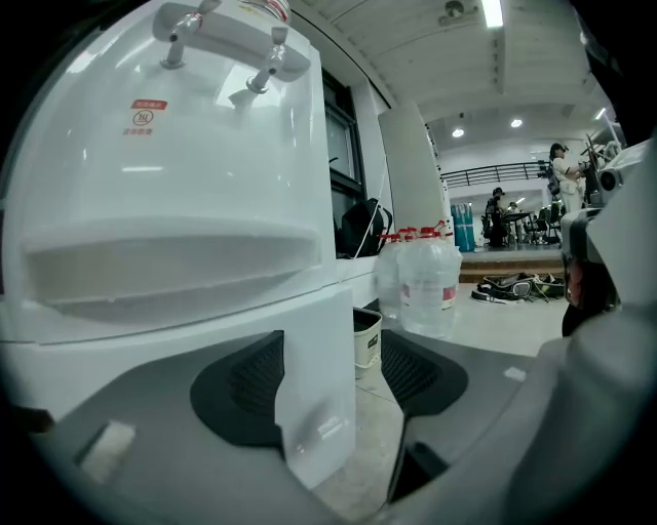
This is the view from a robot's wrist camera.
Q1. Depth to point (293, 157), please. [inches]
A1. Point (293, 157) sits about 6.1 inches away.

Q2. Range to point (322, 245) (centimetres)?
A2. Its depth is about 15.9 centimetres.

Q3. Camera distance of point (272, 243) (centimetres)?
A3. Maybe 9.9 centimetres.

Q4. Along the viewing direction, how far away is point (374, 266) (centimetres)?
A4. 97.7 centimetres.

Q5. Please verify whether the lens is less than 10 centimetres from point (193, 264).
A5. yep

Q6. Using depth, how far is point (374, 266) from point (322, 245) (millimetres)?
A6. I get 869 millimetres.

